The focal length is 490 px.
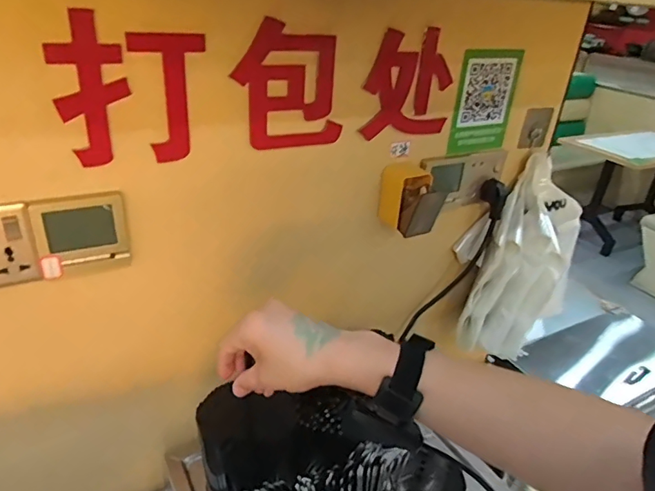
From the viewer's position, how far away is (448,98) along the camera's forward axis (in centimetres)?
70.0

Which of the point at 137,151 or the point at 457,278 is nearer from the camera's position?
the point at 137,151

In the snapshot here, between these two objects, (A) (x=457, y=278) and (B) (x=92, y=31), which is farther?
(A) (x=457, y=278)

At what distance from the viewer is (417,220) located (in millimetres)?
680

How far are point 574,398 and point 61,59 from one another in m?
0.526

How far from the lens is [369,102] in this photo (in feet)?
2.065

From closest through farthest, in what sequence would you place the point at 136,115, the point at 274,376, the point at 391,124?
the point at 274,376, the point at 136,115, the point at 391,124

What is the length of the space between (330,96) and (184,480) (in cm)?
53.0

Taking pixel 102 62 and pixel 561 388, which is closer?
pixel 561 388

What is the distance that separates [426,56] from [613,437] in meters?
0.490

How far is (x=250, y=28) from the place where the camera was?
1.696ft

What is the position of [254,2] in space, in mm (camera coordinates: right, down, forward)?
(-75, -250, 503)

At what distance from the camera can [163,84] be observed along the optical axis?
1.625 ft

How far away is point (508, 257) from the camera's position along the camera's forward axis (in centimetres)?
80.8

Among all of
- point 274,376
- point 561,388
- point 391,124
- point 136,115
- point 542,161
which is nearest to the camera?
point 561,388

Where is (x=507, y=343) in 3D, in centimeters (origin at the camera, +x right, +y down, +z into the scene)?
(33.4, 18.3, 90.8)

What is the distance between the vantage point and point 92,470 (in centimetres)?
69.5

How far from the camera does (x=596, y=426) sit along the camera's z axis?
1.227 feet

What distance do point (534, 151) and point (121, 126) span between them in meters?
0.666

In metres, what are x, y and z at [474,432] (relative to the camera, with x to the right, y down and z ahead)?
(0.123, 0.157, 0.410)

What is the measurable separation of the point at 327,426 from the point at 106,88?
17.50 inches

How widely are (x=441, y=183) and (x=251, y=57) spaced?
0.363m

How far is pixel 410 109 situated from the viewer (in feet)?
2.198
